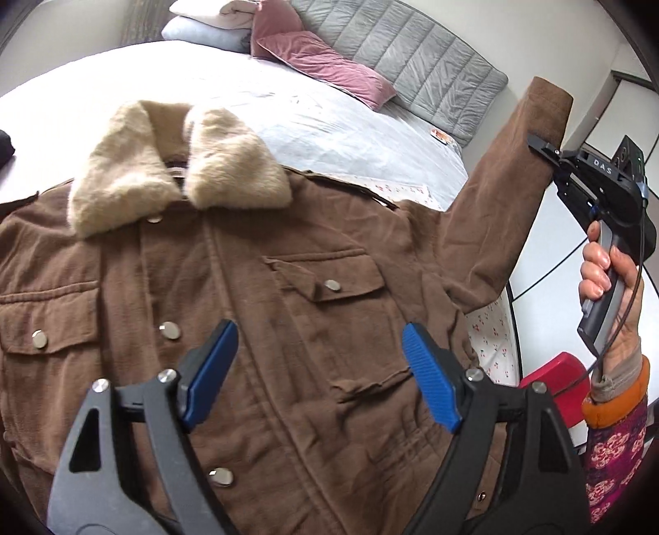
Question: Is it point 137,244 or point 396,155 that's closer to the camera?
Answer: Point 137,244

Question: Is it point 209,307 or point 181,206 that's closer to the camera?
Answer: Point 209,307

Question: Is it point 363,208 or point 239,285 that's closer to the camera?
Answer: Point 239,285

Question: Looking at this photo, what's the depth of point 280,338 in cm?
Answer: 19.3 cm

